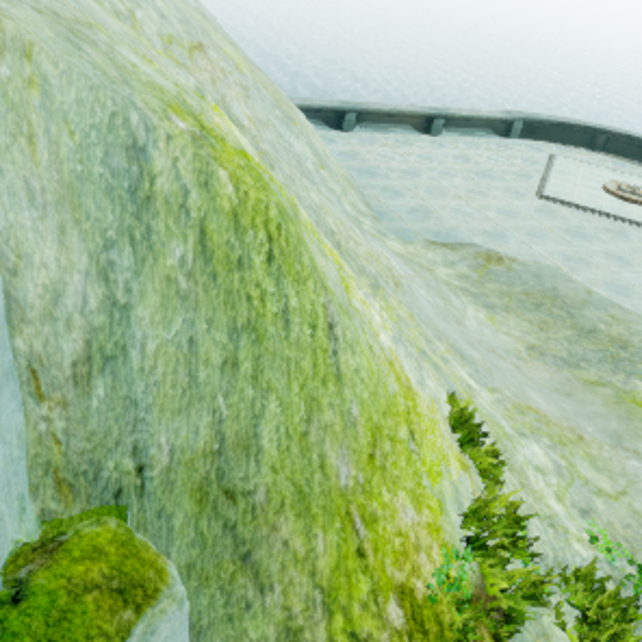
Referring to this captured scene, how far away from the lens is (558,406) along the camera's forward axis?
11.0m

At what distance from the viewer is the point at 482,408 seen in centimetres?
916

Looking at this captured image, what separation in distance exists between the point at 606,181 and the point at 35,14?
2465cm

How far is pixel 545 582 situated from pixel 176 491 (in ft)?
14.2

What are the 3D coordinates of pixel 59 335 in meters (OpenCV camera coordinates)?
(-1.40, 0.08, 3.60)

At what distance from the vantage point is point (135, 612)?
2497 millimetres

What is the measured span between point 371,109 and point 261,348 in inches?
872

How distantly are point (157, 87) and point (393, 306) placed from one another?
224 inches

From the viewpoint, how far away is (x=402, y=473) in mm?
5841

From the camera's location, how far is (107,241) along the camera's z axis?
147 inches

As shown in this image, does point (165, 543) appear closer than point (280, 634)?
Yes

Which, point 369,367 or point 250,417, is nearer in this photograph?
point 250,417

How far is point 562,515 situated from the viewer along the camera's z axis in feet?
28.0

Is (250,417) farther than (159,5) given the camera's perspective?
No

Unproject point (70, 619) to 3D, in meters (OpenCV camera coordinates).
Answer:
(-0.91, 1.09, 2.39)

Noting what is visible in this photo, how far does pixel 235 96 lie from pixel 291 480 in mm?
11422

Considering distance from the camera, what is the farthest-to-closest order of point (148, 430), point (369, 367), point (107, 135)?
point (369, 367)
point (148, 430)
point (107, 135)

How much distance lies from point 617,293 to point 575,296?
2.39 metres

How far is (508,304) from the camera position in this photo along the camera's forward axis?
14.6m

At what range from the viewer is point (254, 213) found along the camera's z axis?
4.37m

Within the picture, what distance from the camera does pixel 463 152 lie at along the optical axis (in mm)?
25566

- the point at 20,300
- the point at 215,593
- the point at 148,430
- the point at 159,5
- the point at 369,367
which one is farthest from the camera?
the point at 159,5

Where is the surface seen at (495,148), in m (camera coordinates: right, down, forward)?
(6.34, -6.29, 26.89)
